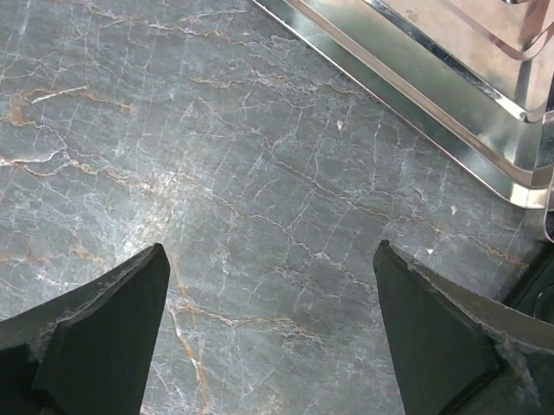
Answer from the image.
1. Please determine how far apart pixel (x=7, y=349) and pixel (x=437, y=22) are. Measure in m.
Close to 0.239 m.
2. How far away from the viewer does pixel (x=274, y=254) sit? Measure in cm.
Pixel (x=274, y=254) sits about 23.2 cm away.
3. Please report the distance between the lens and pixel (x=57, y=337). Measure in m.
Somewhere near 0.074 m.
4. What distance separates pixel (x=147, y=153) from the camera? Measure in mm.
Close to 240 mm.
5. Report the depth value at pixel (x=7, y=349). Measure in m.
I'd estimate 0.064 m.
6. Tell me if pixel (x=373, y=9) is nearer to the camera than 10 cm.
no
